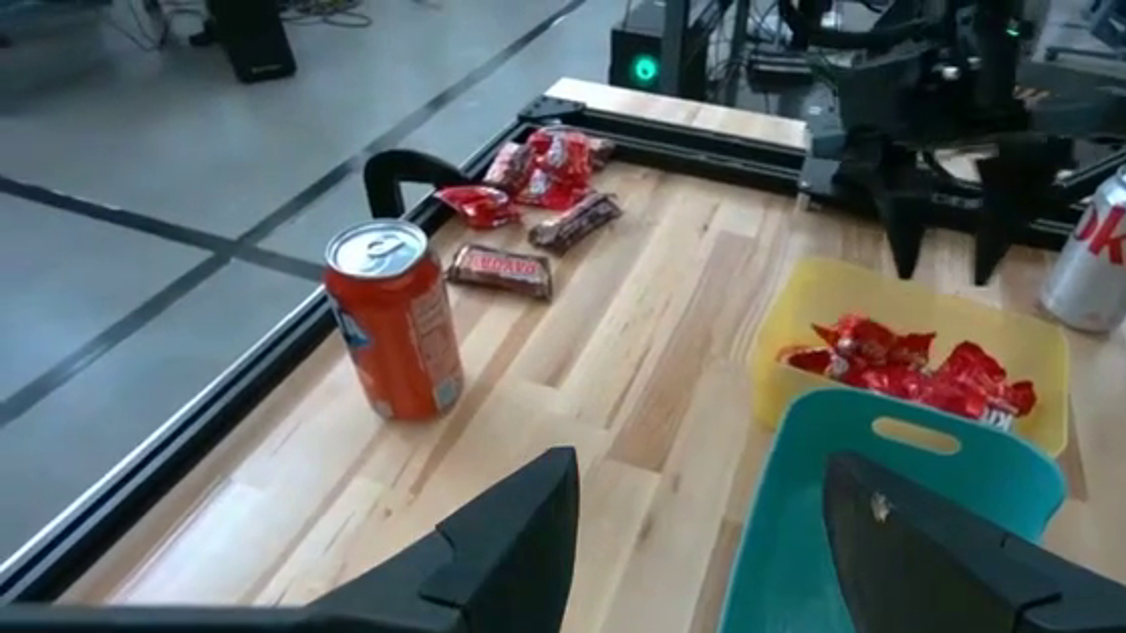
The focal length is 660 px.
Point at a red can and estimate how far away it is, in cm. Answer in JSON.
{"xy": [387, 291], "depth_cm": 35.9}
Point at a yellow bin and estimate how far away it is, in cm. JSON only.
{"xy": [830, 289], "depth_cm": 48.6}
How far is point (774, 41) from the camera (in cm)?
274.3
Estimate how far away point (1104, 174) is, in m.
0.57
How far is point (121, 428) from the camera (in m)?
1.49
